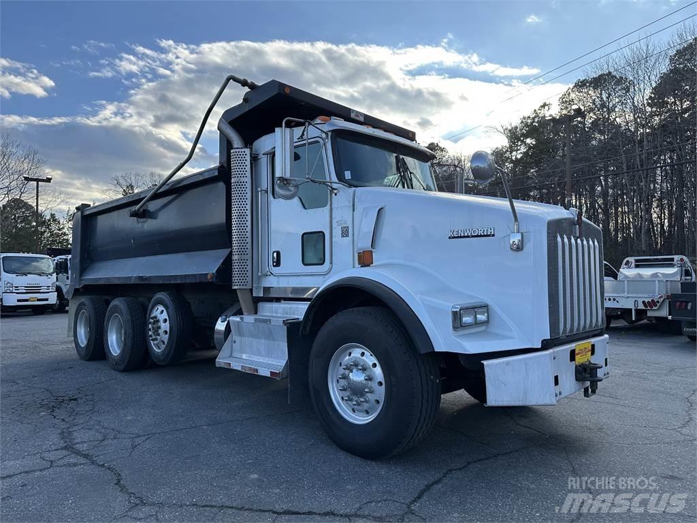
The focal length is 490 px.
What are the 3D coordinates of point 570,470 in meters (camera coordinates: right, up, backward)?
(1.56, -1.46, -3.46)

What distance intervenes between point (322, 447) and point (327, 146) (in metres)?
2.62

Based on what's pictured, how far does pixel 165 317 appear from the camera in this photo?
6512 millimetres

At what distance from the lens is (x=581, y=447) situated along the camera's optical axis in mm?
3918

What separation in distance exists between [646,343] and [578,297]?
7.87 metres

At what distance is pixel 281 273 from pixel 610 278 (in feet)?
34.5

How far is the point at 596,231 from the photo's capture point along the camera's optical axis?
4176mm

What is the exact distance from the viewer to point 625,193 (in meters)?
27.6

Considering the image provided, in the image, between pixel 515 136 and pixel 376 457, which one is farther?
pixel 515 136

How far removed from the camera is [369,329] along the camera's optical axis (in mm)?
3643

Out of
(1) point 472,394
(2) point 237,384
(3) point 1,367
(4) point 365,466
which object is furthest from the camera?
(3) point 1,367

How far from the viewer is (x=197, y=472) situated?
11.5ft

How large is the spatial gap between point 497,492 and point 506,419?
1.66m

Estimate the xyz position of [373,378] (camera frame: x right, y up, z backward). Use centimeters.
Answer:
(18, -86, -365)

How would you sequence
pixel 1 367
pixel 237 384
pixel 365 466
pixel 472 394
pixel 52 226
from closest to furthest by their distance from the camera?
pixel 365 466
pixel 472 394
pixel 237 384
pixel 1 367
pixel 52 226

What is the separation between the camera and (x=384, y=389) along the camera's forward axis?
3553mm

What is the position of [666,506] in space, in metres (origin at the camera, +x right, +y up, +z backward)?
(1.89, -1.45, -2.93)

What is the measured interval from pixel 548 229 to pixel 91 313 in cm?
733

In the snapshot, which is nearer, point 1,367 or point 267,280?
point 267,280

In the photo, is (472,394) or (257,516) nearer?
(257,516)

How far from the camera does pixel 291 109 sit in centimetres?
527

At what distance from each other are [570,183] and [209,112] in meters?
18.5

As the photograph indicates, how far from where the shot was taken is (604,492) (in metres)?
3.11
